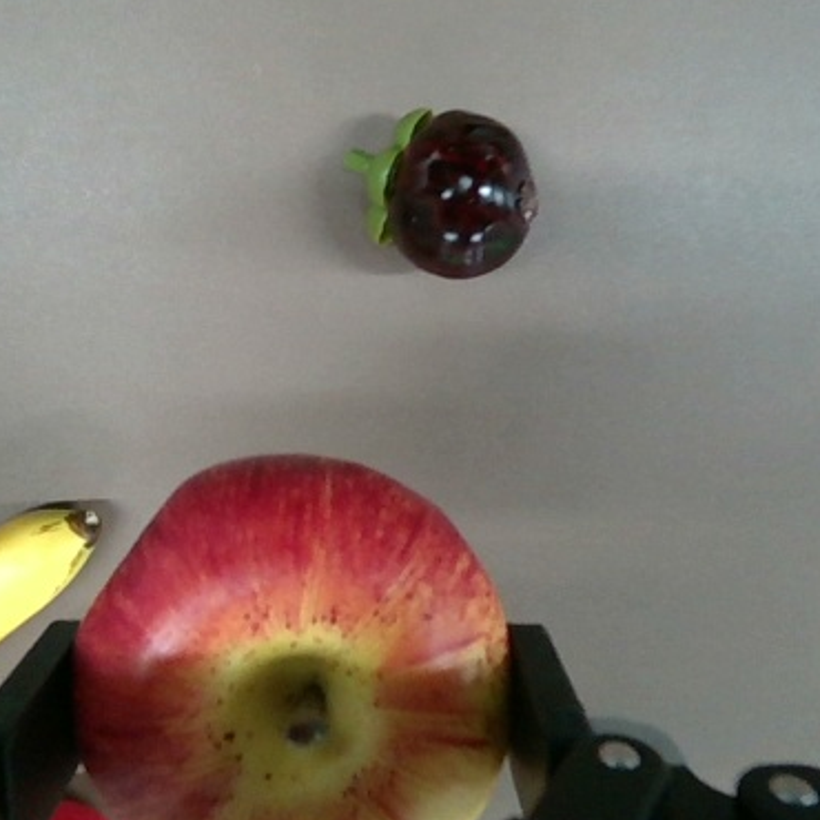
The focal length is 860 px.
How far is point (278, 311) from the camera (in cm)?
35.5
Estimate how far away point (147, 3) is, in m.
0.326
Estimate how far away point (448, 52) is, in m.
0.344
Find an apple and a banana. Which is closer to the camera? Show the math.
Apple: at (291, 646), depth ≈ 12.5 cm
Banana: at (12, 575), depth ≈ 32.8 cm
Compare the depths: 12.5 < 32.8
Closer to the camera: apple
